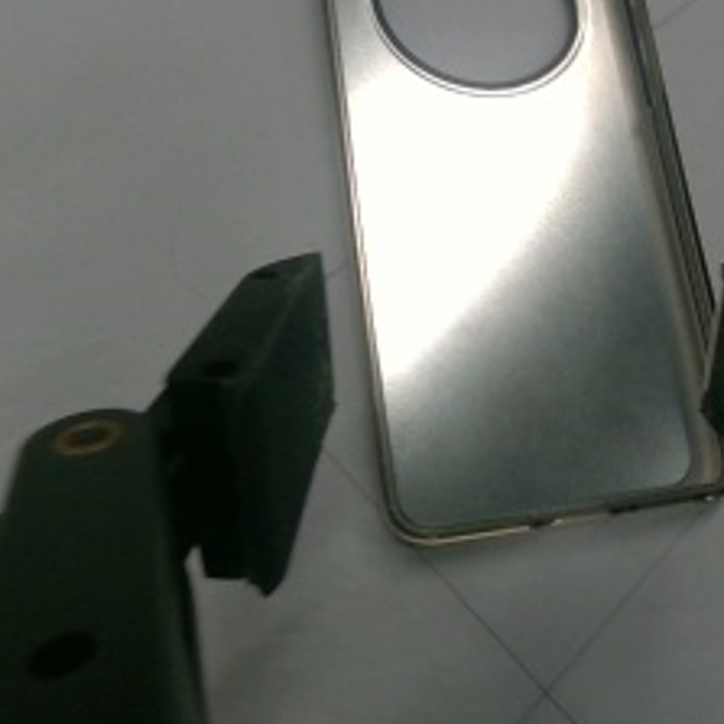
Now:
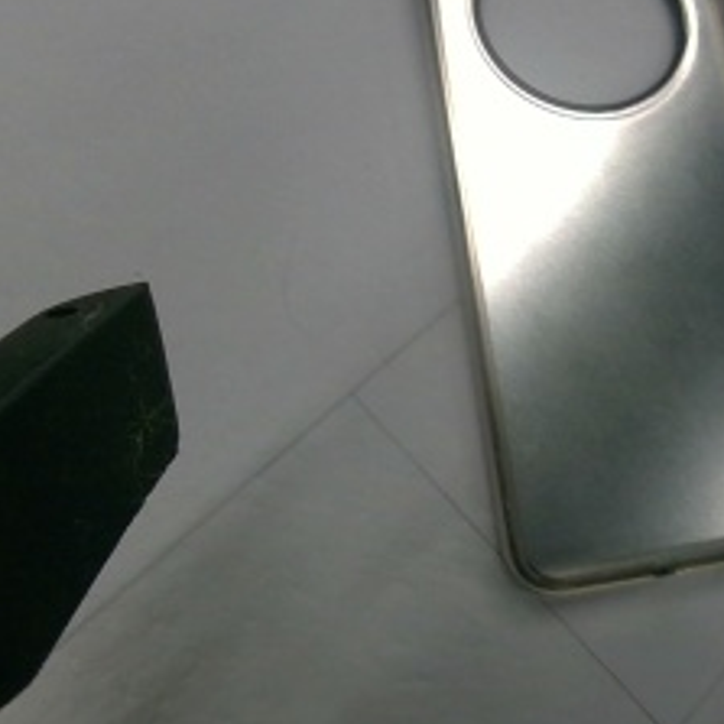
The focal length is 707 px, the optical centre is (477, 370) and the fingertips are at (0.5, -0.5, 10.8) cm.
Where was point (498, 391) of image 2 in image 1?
[376, 353]
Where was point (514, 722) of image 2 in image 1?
[387, 674]
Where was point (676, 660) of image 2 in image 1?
[553, 613]
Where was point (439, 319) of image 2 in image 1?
[329, 280]
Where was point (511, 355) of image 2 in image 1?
[391, 317]
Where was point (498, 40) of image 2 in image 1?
[397, 23]
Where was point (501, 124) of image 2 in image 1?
[398, 101]
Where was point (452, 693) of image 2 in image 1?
[326, 645]
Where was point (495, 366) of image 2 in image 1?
[374, 328]
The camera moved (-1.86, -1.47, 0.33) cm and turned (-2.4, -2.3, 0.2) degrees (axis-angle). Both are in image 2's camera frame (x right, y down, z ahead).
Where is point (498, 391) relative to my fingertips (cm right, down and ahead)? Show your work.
Same point in image 1: (376, 353)
Lens distortion: small
Corrected for the turn = (376, 353) rotated by (2.4, 2.3, -0.2) degrees = (405, 324)
Shift in x = 405 - 498 = -93 px
Pixels from centre = 405 - 477 = -72 px
Depth = (focal length * move right - pixels from centre * move ahead) / shift = (707 * (-1.86) - (-72) * 0.33) / (-93) = (-1315.02 - (-23.76)) / (-93) = -1291.26 / (-93) = 13.9 cm
Right of the camera = (x - centre x) * depth / focal length = (498 - 477) * 13.9 / 707 = 0.4 cm
Down from the camera = (y - centre y) * depth / focal length = (391 - 370) * 13.9 / 707 = 0.4 cm
From the fingertips = (right, down, depth) - fingertips = (0.4, 0.4, 13.9) - (0.5, -0.5, 10.8) = (-0.1, 0.9, 3.1) cm
Would the fingertips close on that exact spot? no
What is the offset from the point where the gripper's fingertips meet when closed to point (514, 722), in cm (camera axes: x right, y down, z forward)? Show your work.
Same point in image 1: (387, 674)
Lens distortion: small
Corrected for the turn = (387, 674) rotated by (2.4, 2.3, -0.2) degrees = (418, 639)
Shift in x = 418 - 514 = -96 px
Pixels from centre = 418 - 477 = -59 px
Depth = (focal length * move right - pixels from centre * move ahead) / shift = (707 * (-1.86) - (-59) * 0.33) / (-96) = (-1315.02 - (-19.47)) / (-96) = -1295.55 / (-96) = 13.5 cm
Right of the camera = (x - centre x) * depth / focal length = (514 - 477) * 13.5 / 707 = 0.7 cm
Down from the camera = (y - centre y) * depth / focal length = (722 - 370) * 13.5 / 707 = 6.7 cm
From the fingertips = (right, down, depth) - fingertips = (0.7, 6.7, 13.5) - (0.5, -0.5, 10.8) = (0.2, 7.2, 2.7) cm
Would the fingertips close on that exact spot? no
